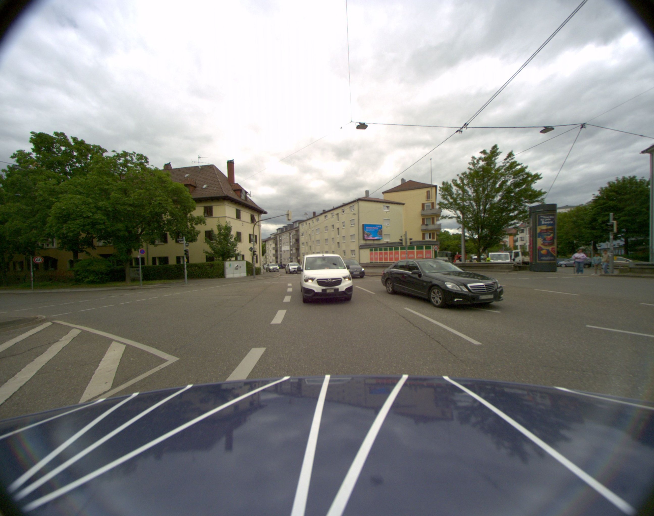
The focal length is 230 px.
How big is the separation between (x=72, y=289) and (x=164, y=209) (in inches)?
440

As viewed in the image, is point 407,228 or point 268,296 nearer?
point 268,296

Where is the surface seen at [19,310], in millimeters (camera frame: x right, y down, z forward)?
(-14519, 2351, 10788)

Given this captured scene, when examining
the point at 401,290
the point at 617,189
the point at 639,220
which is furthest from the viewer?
the point at 617,189

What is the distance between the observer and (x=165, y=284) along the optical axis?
64.5 ft

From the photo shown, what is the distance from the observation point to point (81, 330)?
6315mm

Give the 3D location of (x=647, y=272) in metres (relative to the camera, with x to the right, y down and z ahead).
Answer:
(15.84, 0.61, 11.39)

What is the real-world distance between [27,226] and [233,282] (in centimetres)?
1599

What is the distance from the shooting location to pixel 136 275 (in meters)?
25.6

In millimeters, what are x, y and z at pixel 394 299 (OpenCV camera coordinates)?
(2499, 1481, 8676)

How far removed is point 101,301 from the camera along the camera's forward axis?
41.0ft

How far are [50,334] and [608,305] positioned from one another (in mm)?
15587

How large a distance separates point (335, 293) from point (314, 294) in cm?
67

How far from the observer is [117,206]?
55.7 feet

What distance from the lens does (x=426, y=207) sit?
4431 cm

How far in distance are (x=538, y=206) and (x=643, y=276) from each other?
268 inches

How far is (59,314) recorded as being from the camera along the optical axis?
30.1 feet

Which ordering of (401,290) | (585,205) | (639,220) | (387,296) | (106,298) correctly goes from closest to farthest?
1. (401,290)
2. (387,296)
3. (106,298)
4. (639,220)
5. (585,205)

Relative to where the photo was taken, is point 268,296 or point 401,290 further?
point 268,296

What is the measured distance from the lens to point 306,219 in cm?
6312

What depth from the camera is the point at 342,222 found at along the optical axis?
46910 millimetres

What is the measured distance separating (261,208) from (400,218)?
2676 cm

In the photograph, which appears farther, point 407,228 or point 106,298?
point 407,228
